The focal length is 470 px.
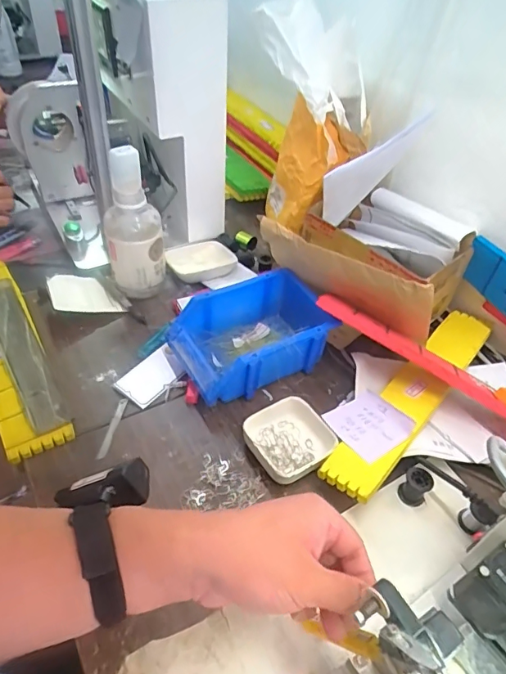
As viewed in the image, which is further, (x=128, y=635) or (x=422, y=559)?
(x=422, y=559)

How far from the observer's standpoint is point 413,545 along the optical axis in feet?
1.48

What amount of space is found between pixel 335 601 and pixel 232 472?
210 mm

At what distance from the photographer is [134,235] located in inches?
24.80

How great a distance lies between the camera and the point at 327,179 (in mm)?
500

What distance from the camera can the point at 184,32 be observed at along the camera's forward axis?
49.6 cm

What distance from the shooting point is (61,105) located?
2.469 feet

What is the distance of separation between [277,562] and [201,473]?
0.21 metres

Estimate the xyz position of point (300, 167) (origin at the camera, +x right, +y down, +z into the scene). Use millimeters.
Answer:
(65, -229, 635)

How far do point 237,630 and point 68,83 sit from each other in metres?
0.74

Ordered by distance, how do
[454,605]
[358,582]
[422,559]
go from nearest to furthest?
[358,582] < [454,605] < [422,559]

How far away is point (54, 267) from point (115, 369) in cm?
24.6

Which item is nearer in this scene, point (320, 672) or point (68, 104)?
point (320, 672)

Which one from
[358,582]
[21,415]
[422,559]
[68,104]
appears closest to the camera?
[358,582]

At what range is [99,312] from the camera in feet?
2.17

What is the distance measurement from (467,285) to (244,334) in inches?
12.35

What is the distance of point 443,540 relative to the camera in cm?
45.5

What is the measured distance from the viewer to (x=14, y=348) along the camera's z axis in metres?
0.59

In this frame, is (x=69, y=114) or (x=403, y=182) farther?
(x=69, y=114)

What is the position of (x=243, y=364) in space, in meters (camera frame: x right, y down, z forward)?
(-0.010, 0.029, 0.507)

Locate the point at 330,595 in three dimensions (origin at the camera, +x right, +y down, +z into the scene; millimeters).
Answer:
(50, 167, 304)

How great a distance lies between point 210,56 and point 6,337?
1.402ft

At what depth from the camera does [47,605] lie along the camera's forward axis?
305mm
